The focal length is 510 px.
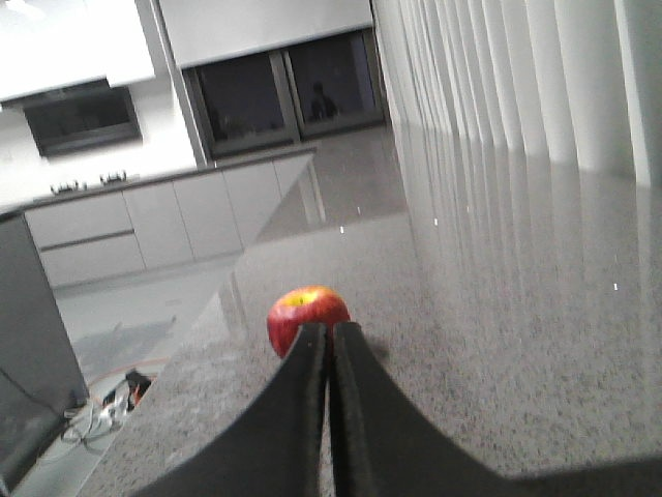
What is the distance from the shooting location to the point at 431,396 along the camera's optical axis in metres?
0.367

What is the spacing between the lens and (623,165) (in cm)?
86.1

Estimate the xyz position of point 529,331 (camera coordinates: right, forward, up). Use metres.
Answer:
(0.165, 0.427, -0.083)

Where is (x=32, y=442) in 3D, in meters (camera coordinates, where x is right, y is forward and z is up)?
(-1.155, 1.998, -0.817)

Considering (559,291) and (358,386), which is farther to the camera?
(559,291)

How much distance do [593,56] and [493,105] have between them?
0.601 meters

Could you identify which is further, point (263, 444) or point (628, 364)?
point (628, 364)

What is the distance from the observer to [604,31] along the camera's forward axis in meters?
0.813

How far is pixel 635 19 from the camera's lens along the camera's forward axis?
0.703 m

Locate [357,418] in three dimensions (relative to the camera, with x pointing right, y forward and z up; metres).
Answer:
(0.004, 0.082, -0.030)

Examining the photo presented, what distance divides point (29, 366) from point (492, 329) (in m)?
2.143

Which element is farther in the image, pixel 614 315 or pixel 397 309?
pixel 397 309

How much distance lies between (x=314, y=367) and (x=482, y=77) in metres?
1.497

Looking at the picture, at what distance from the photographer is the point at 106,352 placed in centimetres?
291.7

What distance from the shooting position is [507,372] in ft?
1.238

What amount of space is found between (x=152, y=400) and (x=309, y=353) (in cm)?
39.7

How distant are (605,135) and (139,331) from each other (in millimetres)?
2891

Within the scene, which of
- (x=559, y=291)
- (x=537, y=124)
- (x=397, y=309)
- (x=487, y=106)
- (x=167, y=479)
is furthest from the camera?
(x=487, y=106)

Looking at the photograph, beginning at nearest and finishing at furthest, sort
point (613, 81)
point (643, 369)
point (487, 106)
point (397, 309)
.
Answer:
1. point (643, 369)
2. point (397, 309)
3. point (613, 81)
4. point (487, 106)

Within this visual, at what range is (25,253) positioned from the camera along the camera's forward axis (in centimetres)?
213.9

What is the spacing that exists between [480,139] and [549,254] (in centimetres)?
110.8

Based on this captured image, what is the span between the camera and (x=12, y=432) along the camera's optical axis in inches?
75.24

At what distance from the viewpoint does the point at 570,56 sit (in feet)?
2.869
